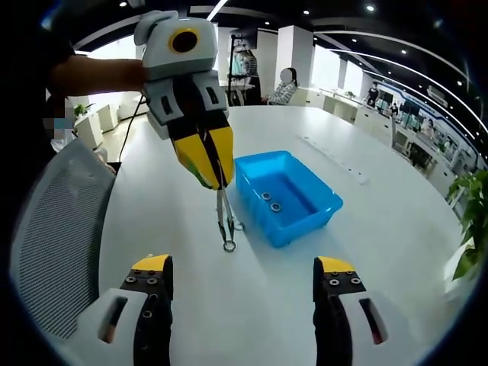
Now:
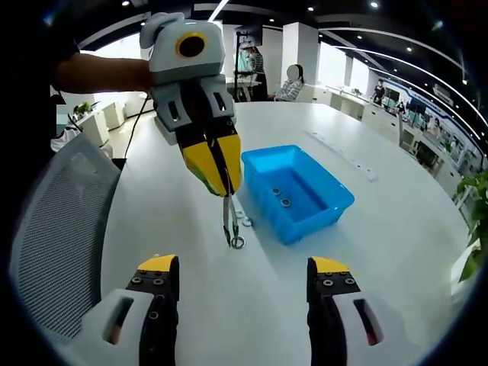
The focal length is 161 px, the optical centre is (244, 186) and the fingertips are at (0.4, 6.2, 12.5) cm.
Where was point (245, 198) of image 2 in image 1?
[236, 203]
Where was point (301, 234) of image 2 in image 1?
[290, 238]
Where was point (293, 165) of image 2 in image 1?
[283, 170]
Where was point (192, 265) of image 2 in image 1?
[185, 268]
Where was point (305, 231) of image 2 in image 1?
[294, 234]
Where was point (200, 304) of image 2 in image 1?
[193, 305]
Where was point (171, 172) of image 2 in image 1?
[165, 177]
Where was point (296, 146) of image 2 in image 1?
[287, 152]
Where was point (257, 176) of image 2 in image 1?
[248, 182]
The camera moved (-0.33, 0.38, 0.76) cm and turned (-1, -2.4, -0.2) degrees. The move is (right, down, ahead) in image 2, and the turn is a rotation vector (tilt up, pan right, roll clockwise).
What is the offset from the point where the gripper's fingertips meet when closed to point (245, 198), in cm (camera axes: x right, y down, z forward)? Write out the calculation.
Match in image 1: (236, 203)
Lens distortion: small
Without the rotation = (236, 203) rotated by (1, 2.4, 0.2) degrees = (243, 200)
Parallax in x = 243 - 245 = -2 px, too small to triangulate
Estimated depth ≈ 26.5 cm
Right of the camera ≈ 0.0 cm
Down from the camera ≈ 2.0 cm
Offset = (right, down, depth) - fingertips = (0.0, 2.0, 26.5) - (0.4, 6.2, 12.5) = (-0.4, -4.2, 14.0) cm
Would the fingertips close on that exact spot? no
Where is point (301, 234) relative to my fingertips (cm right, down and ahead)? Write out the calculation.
Match in image 1: (290, 238)
Lens distortion: small
Without the rotation = (290, 238) rotated by (1, 2.4, 0.2) degrees = (297, 236)
Parallax in x = 297 - 301 = -4 px, too small to triangulate
Estimated depth ≈ 18.7 cm
Right of the camera ≈ 7.1 cm
Down from the camera ≈ 6.0 cm
Offset = (right, down, depth) - fingertips = (7.1, 6.0, 18.7) - (0.4, 6.2, 12.5) = (6.7, -0.2, 6.2) cm
Would the fingertips close on that exact spot? no
